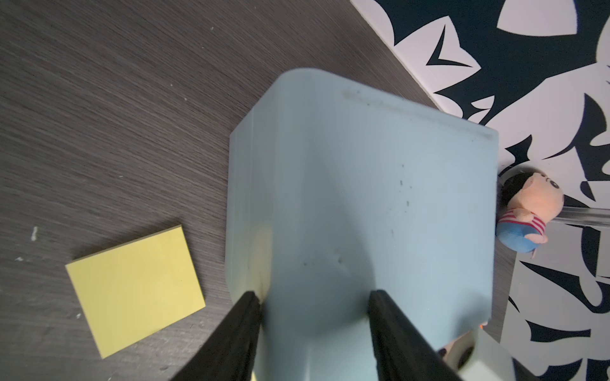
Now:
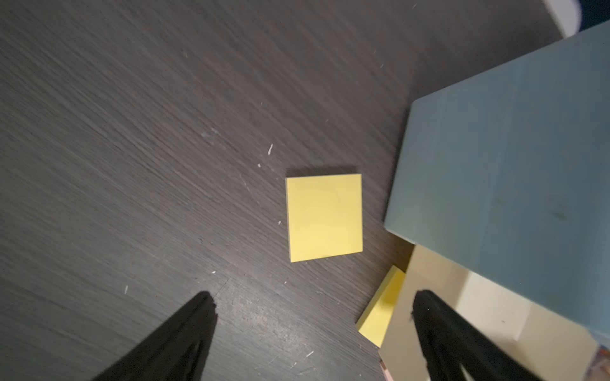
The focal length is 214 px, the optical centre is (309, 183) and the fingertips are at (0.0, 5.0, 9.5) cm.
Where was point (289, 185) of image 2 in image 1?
[74, 271]
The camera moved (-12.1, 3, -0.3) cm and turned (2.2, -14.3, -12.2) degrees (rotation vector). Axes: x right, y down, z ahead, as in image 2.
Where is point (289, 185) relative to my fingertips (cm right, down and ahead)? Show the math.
Match in image 1: (74, 271)
Lens distortion: small
Without the rotation = (74, 271) rotated by (-2.2, 14.3, 12.2) degrees = (156, 225)
Disparity in x = 156 - 289 = -133 px
Pixels from centre = 156 - 309 = -153 px
Depth = (focal length * move right - pixels from centre * move ahead) / disparity = (214 * (-12.1) - (-153) * (-0.3)) / (-133) = (-2589.4 - 45.9) / (-133) = -2635.3 / (-133) = 19.8 cm
Right of the camera = (x - centre x) * depth / focal length = (289 - 309) * 19.8 / 214 = -1.9 cm
Down from the camera = (y - centre y) * depth / focal length = (185 - 183) * 19.8 / 214 = 0.2 cm
Offset = (right, down, depth) - fingertips = (-1.9, 0.2, 19.8) - (0.0, 5.0, 9.5) = (-1.9, -4.8, 10.3) cm
Between the fingers? no
